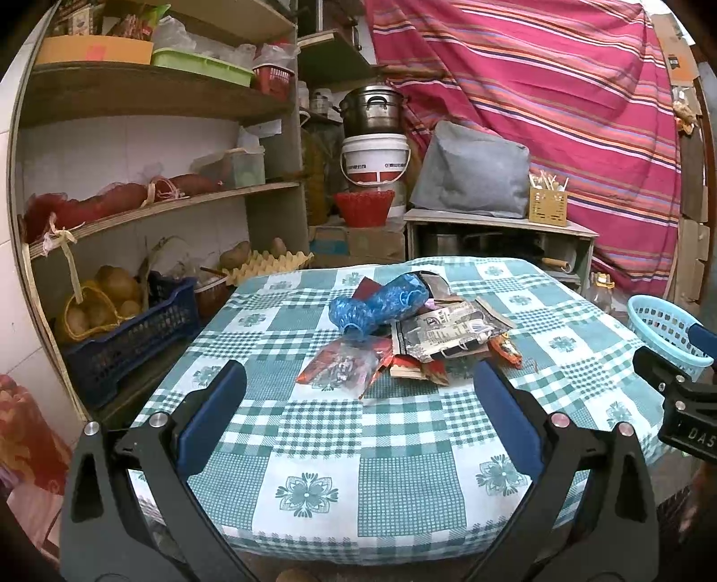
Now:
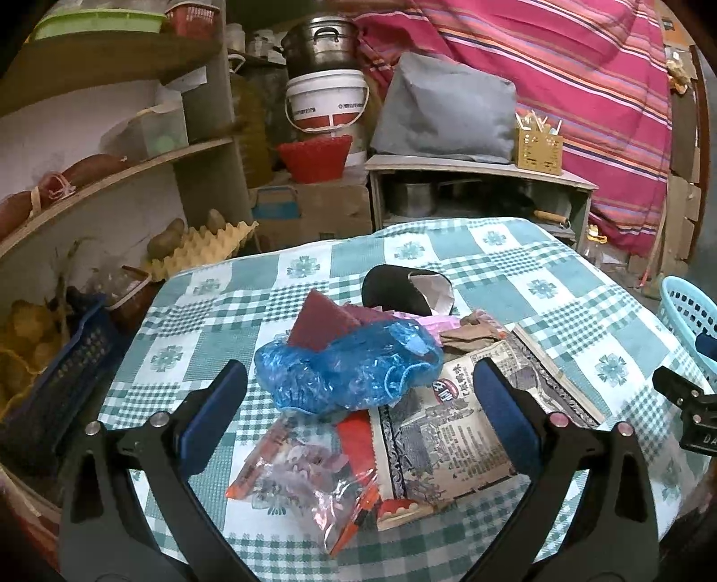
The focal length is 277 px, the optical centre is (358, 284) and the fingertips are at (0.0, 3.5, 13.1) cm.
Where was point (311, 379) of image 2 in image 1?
[364, 307]
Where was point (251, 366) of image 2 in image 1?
[318, 325]
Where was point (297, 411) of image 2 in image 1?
[351, 331]
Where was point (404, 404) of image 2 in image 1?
[409, 326]
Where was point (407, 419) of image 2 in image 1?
[410, 330]
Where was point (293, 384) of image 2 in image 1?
[353, 310]
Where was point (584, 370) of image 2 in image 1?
[538, 342]
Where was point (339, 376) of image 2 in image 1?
[378, 306]
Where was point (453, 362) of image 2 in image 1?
[438, 310]
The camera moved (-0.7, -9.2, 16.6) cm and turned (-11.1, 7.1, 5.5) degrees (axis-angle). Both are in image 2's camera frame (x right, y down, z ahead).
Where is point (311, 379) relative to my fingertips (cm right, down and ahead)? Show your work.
Same point in image 1: (364, 307)
Lens distortion: small
Without the rotation = (364, 307) rotated by (11.1, -7.1, -5.5) degrees = (329, 254)
Disparity in y = 254 - 379 = -125 px
Pixels from centre = 254 - 284 = -30 px
Depth = (focal length · move down - pixels from centre · move ahead) / disparity = (277 · (-9.2) - (-30) · 16.6) / (-125) = (-2548.4 - (-498)) / (-125) = -2050.4 / (-125) = 16.4 cm
Right of the camera ≈ -2.9 cm
Down from the camera ≈ 5.9 cm
Offset = (right, down, depth) - fingertips = (-2.9, 5.9, 16.4) - (0.0, 3.5, 13.1) = (-2.9, 2.4, 3.3) cm
Between the fingers? no
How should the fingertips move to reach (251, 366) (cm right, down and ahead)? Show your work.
Same point in image 1: (318, 325)
Lens distortion: too large to triangulate
Depth ≈ 25.3 cm
Right of the camera ≈ -10.7 cm
Down from the camera ≈ 8.2 cm
Offset = (right, down, depth) - fingertips = (-10.7, 8.2, 25.3) - (0.0, 3.5, 13.1) = (-10.7, 4.7, 12.2) cm
Between the fingers? no
